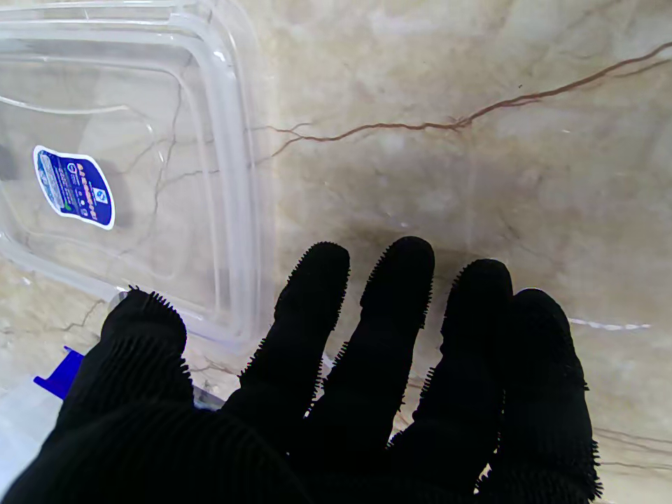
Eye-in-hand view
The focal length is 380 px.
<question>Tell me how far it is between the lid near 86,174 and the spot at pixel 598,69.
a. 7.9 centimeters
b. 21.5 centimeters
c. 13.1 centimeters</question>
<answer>b. 21.5 centimeters</answer>
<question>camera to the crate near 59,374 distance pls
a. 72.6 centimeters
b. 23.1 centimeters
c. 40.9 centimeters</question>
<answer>b. 23.1 centimeters</answer>
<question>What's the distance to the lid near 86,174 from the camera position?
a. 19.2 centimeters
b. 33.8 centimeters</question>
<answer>a. 19.2 centimeters</answer>
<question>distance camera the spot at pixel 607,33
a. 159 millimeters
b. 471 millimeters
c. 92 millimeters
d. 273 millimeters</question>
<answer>c. 92 millimeters</answer>
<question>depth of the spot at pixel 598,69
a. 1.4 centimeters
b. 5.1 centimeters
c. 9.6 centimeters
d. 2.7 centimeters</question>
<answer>c. 9.6 centimeters</answer>
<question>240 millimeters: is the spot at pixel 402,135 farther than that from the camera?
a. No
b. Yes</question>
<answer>a. No</answer>
